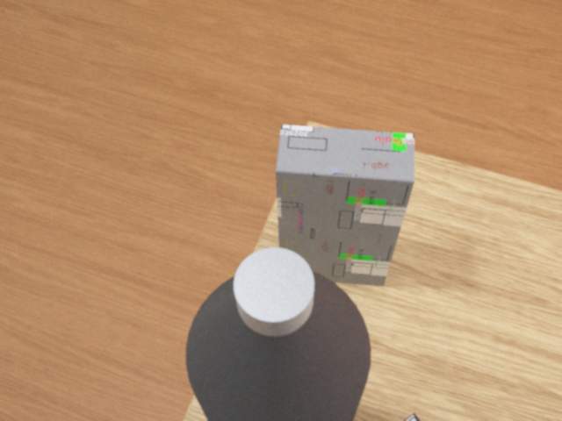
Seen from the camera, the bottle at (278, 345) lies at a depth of 0.27m.
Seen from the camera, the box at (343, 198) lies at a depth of 0.46m.
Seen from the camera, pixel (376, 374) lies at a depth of 0.55m.
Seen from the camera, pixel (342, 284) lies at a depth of 0.59m.
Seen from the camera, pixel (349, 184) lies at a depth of 0.45m.
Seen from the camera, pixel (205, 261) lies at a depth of 1.59m.
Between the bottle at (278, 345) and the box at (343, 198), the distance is 0.21m.
